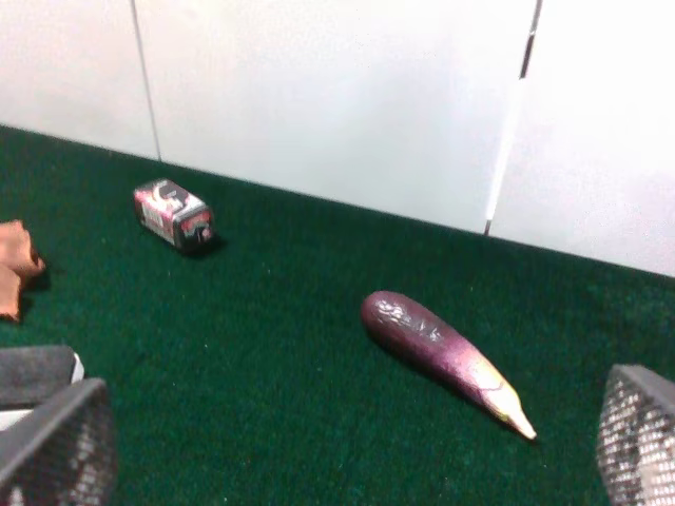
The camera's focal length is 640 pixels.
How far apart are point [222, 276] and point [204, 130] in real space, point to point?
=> 20.5 cm.
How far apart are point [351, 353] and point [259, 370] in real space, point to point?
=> 8.0 cm.
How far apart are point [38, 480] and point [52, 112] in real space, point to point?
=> 80.3 cm.
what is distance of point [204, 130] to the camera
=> 73.9 cm.
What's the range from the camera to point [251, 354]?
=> 54.6 cm.
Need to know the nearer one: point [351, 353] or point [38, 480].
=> Point [38, 480].
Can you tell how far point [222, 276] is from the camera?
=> 62.3 cm.
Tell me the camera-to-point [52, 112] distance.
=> 79.7 cm.
